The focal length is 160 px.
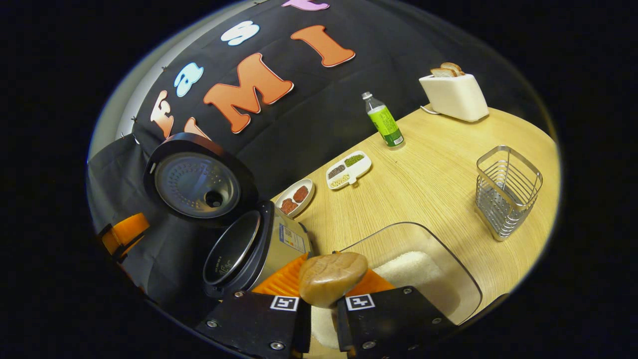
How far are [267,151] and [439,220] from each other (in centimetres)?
70.4

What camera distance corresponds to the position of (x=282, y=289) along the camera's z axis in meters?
0.082

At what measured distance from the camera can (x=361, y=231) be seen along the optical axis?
0.993 ft

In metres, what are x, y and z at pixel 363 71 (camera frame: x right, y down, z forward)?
(0.178, -0.524, 0.486)

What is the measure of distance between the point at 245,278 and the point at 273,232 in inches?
3.52

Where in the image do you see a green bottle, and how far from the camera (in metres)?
(384,122), 0.387 metres

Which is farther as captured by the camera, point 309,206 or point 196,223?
point 309,206

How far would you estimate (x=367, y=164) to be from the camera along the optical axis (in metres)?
0.471

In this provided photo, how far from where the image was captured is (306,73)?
497 mm

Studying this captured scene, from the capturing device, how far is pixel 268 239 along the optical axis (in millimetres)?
192

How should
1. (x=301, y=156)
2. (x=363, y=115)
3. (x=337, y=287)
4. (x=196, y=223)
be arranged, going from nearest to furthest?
(x=337, y=287)
(x=196, y=223)
(x=363, y=115)
(x=301, y=156)

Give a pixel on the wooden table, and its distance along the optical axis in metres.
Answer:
[428, 174], 0.292 metres

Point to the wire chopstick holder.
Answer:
[506, 192]

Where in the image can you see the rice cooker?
[249,249]

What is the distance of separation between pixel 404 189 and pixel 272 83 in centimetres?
65.1

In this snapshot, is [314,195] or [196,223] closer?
[196,223]

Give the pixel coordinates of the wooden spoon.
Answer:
(331, 276)

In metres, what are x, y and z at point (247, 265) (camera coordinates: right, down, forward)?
(-0.091, 0.117, 0.157)

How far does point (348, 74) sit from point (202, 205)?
0.720 meters

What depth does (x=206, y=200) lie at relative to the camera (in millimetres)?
292

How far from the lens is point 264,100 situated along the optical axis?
1.825 feet

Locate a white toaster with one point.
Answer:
(456,97)

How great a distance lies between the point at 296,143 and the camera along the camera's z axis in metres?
0.682
